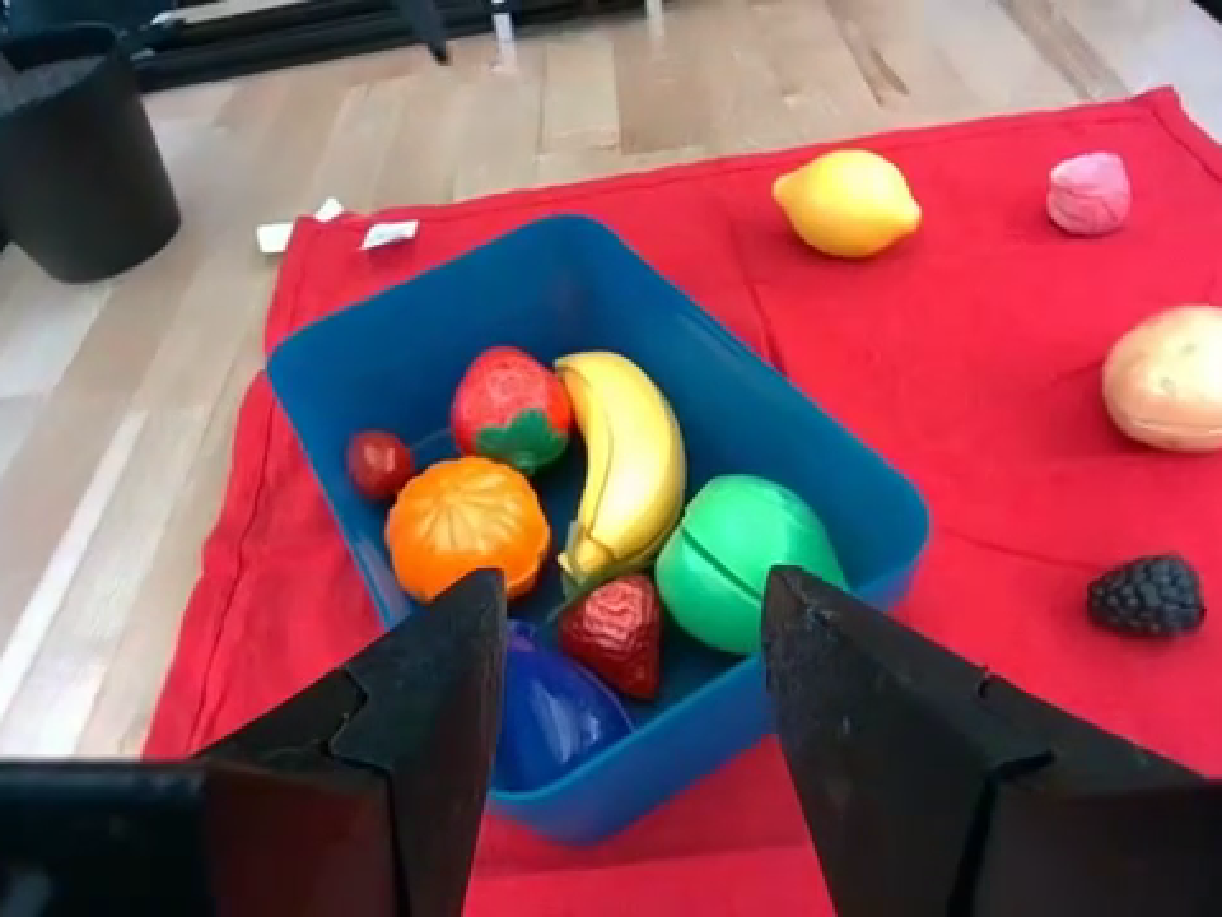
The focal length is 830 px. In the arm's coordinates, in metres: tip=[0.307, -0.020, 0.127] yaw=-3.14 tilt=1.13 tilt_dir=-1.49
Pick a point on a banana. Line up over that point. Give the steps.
Banana: pixel (627, 464)
Where the gripper would land: (691, 915)
Gap right in the picture ≈ -0.006 m
Gap up in the picture ≈ 0.123 m
Picture right, in the arm's axes = (cos(yaw), sin(yaw)) = (cos(-3.14), sin(-3.14)) = (-1.000, -0.002)
Picture up, in the arm's axes = (-sin(yaw), cos(yaw)) = (0.002, -1.000)
Move = gap right × picture right + gap up × picture up = -0.006 × (-1.000, -0.002) + 0.123 × (0.002, -1.000) = (0.006, -0.123) m
New position = tip + move = (0.307, -0.020) + (0.006, -0.123) = (0.313, -0.143) m
Length of the move = √(0.006² + (-0.123)²) = 0.123 m
Already lined up (within 0.02 m)? 0.123 ≥ 0.02, so no
